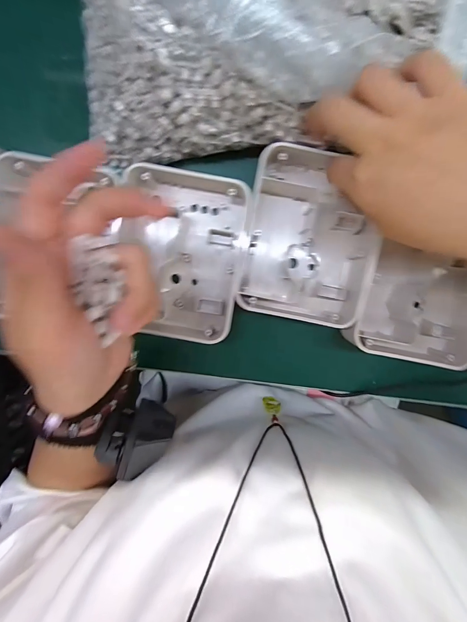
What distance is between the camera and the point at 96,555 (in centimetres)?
18.1

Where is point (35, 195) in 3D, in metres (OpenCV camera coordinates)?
(-0.085, -0.049, 0.138)

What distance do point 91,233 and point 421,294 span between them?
0.270m

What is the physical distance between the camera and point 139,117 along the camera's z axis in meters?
0.231

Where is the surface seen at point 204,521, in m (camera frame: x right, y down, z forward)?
(-0.017, 0.125, 0.191)

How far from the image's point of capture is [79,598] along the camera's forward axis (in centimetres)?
16.3

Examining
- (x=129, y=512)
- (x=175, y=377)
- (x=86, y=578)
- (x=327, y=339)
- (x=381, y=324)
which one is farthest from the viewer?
(x=175, y=377)

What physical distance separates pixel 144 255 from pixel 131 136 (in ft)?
0.430

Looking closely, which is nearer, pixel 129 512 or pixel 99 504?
pixel 129 512

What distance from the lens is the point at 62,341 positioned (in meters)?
0.142

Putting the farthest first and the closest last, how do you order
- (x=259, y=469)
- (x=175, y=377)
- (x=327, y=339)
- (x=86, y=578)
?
(x=175, y=377) > (x=327, y=339) > (x=259, y=469) > (x=86, y=578)

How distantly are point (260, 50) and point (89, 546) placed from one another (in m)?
0.311

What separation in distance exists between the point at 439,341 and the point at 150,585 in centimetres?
28.3

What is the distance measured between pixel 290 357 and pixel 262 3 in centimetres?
28.1

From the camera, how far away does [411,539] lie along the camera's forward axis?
0.171 metres

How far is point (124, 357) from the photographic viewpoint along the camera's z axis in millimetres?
199

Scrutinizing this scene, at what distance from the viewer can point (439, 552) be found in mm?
179

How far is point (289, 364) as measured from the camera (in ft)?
1.146

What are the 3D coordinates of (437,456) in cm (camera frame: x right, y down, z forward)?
(14.7, 10.5, 23.2)

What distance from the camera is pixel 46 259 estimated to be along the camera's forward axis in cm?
13.2

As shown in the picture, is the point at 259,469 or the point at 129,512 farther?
the point at 259,469

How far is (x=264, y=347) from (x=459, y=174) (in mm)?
228
